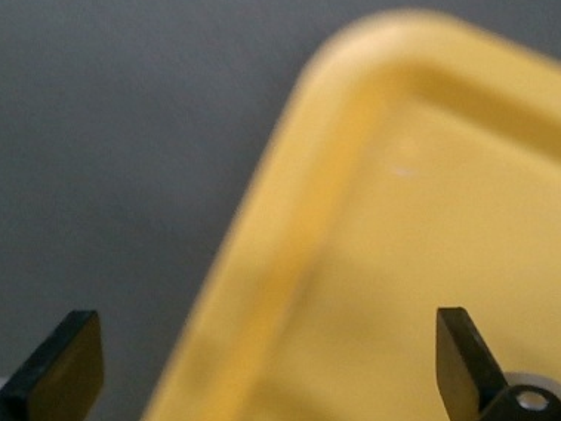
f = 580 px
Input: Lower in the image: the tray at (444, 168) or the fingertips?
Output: the fingertips
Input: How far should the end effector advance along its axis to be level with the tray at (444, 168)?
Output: about 4.0cm
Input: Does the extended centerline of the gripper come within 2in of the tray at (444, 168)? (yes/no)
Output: no
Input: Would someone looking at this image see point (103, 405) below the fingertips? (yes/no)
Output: yes
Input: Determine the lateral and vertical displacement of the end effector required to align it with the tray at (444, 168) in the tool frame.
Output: 5.8cm right, then 4.5cm up
